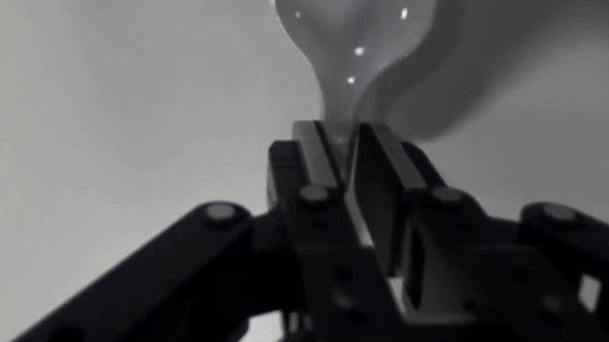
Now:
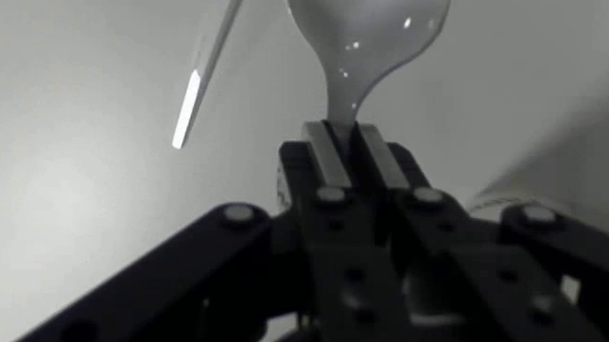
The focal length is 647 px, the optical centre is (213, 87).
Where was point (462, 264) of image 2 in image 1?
on the gripper
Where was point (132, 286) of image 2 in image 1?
on the gripper
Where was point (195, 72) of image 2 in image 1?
hidden
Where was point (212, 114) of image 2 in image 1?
hidden
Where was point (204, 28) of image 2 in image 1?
hidden
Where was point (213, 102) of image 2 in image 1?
hidden
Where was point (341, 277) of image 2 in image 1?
on the gripper
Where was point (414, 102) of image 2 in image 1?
out of view
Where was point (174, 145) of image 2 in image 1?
out of view
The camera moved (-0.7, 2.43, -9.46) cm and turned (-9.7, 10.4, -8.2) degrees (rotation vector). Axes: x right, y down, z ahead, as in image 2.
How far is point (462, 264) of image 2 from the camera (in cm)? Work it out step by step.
Same point in image 1: it moves with the camera, so can't triangulate
Depth ~ 9.8 cm
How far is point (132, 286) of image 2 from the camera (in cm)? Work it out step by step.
Same point in image 1: it moves with the camera, so can't triangulate
Depth ~ 9.9 cm
